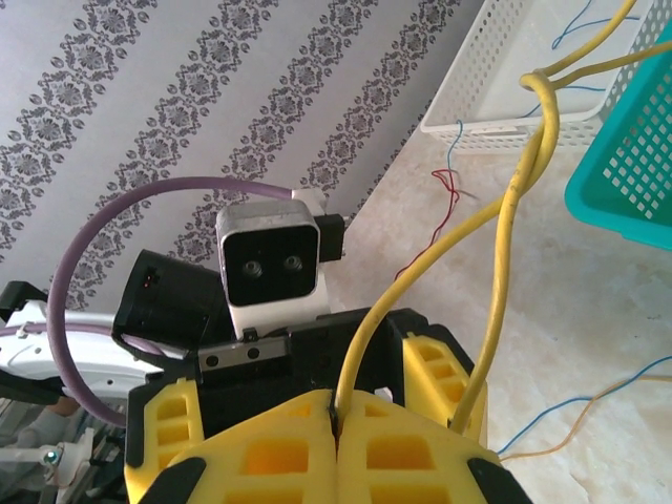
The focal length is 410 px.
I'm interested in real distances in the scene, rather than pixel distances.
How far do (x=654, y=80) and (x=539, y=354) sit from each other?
0.874 ft

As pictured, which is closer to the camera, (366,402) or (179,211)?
(366,402)

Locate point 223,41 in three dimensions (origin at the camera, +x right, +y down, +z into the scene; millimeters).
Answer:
(-175, -332, 633)

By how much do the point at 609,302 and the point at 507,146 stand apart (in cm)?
24.2

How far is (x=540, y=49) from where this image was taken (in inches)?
23.74

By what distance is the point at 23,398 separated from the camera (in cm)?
39.6

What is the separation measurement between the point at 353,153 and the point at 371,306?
1.053 ft

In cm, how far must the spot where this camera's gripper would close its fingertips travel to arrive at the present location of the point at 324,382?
12.0

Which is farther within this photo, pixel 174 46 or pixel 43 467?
pixel 43 467

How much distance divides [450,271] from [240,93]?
1.438ft

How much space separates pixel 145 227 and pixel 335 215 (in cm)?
59.1

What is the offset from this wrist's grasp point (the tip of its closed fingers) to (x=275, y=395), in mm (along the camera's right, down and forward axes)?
(-30, 33, 109)

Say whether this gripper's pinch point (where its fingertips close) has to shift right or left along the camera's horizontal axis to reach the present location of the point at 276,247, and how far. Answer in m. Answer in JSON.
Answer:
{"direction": "left", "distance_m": 0.026}

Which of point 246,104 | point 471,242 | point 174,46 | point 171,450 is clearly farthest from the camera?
point 246,104

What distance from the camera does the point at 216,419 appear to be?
0.638 ft

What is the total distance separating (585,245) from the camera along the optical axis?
1.407 ft

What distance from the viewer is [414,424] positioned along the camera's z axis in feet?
0.242

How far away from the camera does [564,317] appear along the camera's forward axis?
16.24 inches

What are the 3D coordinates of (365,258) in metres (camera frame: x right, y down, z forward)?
(0.050, 0.004, 0.693)

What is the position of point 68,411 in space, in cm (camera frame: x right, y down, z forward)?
(-85.2, 49.3, 130.1)

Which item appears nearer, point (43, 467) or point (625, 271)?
point (625, 271)

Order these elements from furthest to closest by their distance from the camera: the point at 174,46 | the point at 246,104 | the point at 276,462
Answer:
the point at 246,104 > the point at 174,46 > the point at 276,462

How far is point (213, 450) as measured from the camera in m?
0.066

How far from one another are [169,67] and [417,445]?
26.95 inches

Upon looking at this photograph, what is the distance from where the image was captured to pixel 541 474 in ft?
1.203

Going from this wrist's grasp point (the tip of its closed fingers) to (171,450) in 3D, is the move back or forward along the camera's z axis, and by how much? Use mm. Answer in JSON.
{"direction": "forward", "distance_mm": 47}

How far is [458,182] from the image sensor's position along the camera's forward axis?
61.2cm
